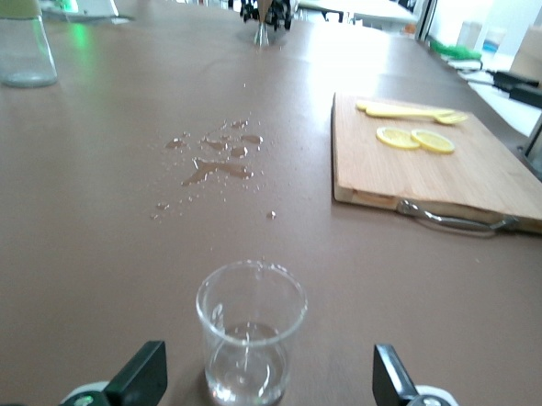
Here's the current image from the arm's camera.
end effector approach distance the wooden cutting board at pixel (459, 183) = 218 millimeters
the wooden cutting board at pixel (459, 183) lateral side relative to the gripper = right
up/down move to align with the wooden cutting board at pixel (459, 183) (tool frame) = 76 millimeters up
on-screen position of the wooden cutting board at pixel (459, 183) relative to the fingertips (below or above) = above
